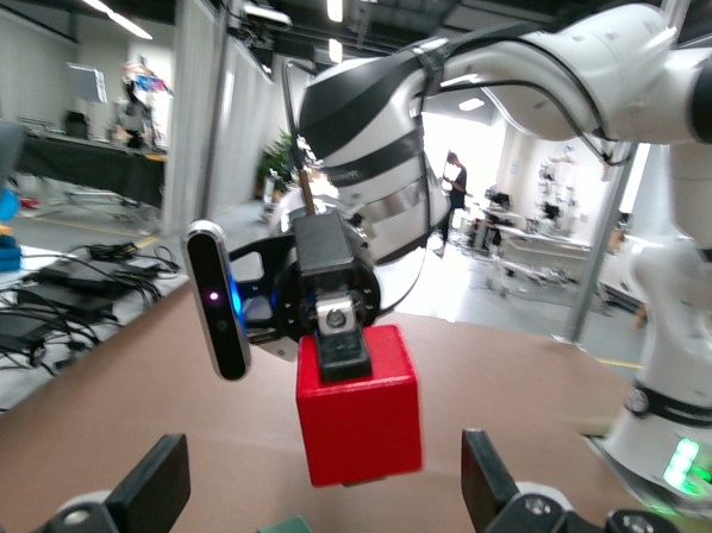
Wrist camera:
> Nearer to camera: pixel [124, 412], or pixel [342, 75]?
pixel [342, 75]
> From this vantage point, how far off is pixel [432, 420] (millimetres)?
852
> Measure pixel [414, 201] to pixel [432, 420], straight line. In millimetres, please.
503
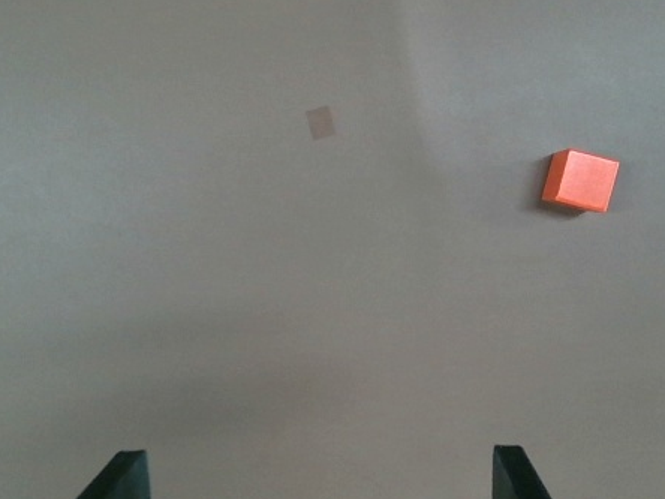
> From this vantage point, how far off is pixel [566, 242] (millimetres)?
577
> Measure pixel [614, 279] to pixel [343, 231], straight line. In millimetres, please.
281
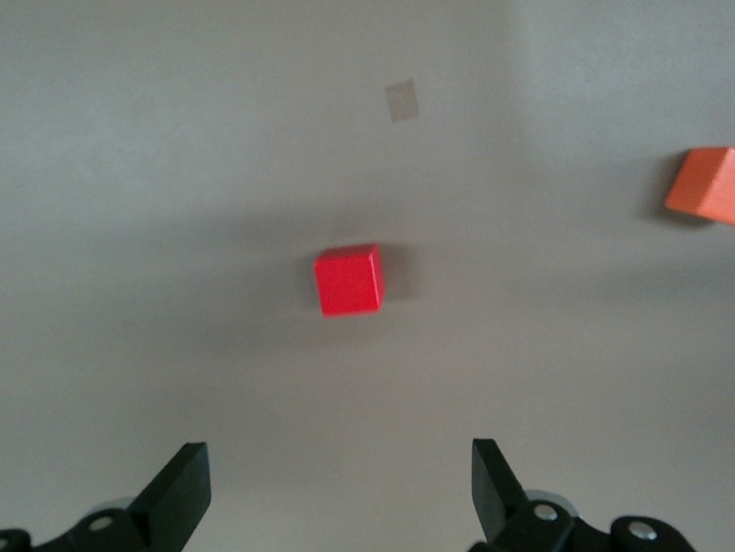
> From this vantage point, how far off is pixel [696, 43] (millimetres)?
335
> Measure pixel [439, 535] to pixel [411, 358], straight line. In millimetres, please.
217
